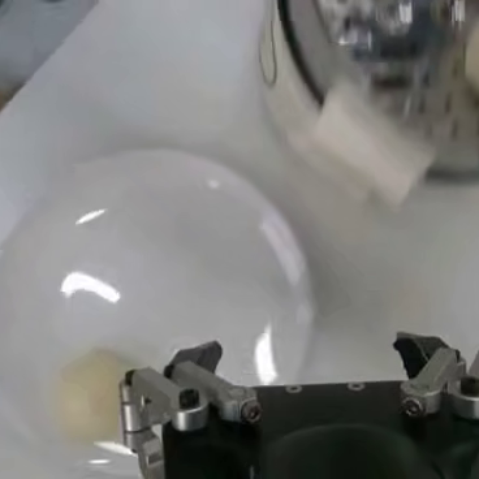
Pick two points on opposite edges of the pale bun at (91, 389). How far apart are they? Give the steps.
True size: about 8.4 cm
Endpoints: (81, 439), (99, 351)
Size in pixels = sqrt((99 - 81)^2 + (439 - 351)^2) = 90 px
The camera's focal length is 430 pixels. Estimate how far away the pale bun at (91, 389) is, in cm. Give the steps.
Depth = focal length * true size / size in pixels = 430 * 8.4 / 90 = 40.1 cm
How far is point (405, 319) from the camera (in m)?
0.519
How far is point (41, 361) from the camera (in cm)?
41.5
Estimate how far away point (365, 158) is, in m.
0.293
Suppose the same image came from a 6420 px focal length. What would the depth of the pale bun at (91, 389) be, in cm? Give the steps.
Depth = focal length * true size / size in pixels = 6420 * 8.4 / 90 = 599.2 cm
